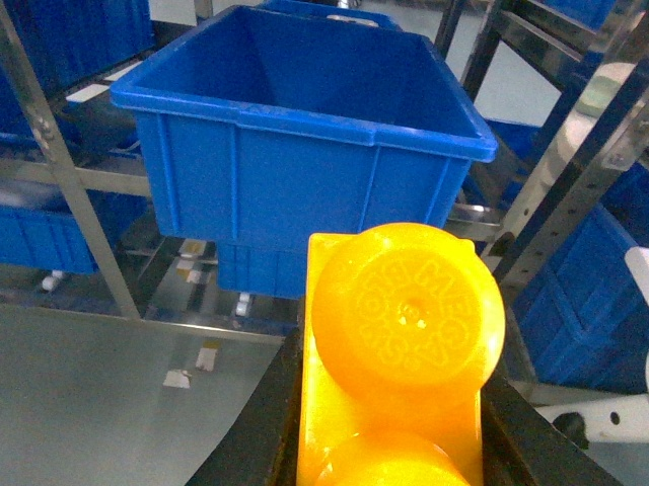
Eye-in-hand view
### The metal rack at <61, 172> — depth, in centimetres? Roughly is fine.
58 cm

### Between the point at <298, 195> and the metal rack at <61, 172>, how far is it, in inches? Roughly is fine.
15 in

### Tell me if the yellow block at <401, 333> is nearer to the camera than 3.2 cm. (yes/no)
no

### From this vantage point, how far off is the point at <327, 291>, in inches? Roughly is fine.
3 in

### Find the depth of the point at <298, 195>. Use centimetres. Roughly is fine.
42 cm

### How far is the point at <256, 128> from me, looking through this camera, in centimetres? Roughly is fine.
35 cm

